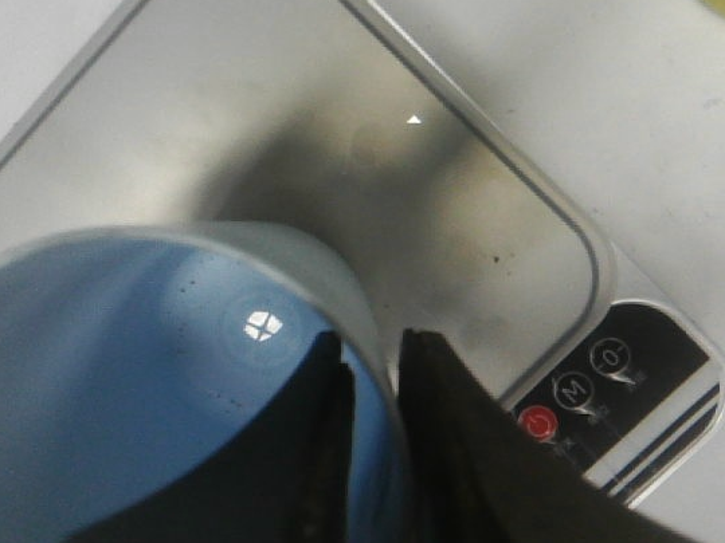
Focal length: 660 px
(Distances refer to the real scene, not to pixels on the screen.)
Operator: Distance of point (525, 205) relative to point (611, 119)? No need to be exact. Tell me briefly.
Robot: approx 5 centimeters
Operator: Quick check: how far is point (692, 119) from point (157, 115)? No need to be exact. Tell me briefly.
Robot: My estimate is 15 centimeters.
Operator: How far is point (692, 119) from me, looking through this camera? No need to be exact. Tell me briefly.
Robot: 19 centimeters or so.
Operator: Please tell me the depth of point (218, 228) as seen from the camera. No need to be exact. Tell me briefly.
Robot: Roughly 17 centimeters from the viewpoint.
Operator: Verify: point (525, 205) has smaller depth from the camera than point (611, 119). Answer yes or no.
Robot: Yes
Operator: Camera-wise, point (34, 355) or point (157, 115), which is closer? Tell me briefly.
Robot: Point (34, 355).
